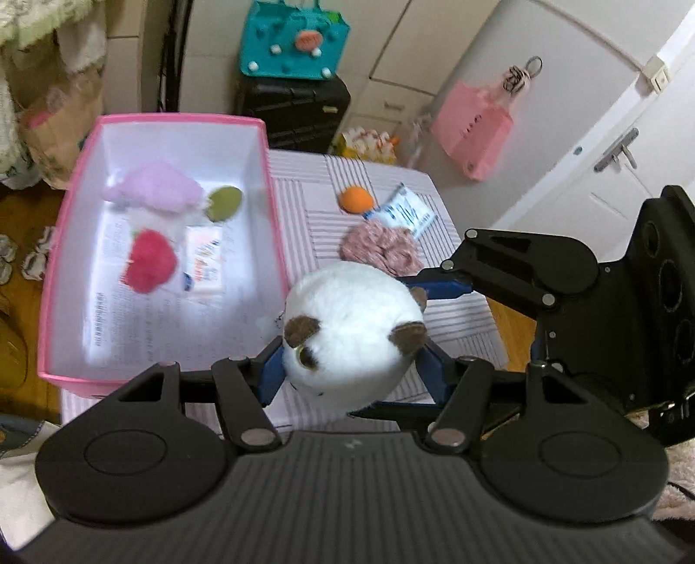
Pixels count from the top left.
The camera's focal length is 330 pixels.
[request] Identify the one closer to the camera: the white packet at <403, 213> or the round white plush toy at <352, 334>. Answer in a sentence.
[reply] For the white packet at <403, 213> versus the round white plush toy at <352, 334>, closer to the camera is the round white plush toy.
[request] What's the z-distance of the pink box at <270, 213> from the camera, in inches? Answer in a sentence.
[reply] Seen from the camera, the pink box at <270, 213> lies at a depth of 11.4 inches.
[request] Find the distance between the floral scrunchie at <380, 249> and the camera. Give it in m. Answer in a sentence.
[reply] The floral scrunchie at <380, 249> is at a depth of 0.411 metres.
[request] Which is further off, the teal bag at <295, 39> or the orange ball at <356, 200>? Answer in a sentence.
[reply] Of the teal bag at <295, 39> and the orange ball at <356, 200>, the one farther from the camera is the teal bag.
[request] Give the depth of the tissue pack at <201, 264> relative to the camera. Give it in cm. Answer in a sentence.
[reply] The tissue pack at <201, 264> appears at a camera distance of 31.0 centimetres.
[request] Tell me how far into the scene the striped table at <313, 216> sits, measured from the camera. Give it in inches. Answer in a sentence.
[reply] Seen from the camera, the striped table at <313, 216> lies at a depth of 17.1 inches.
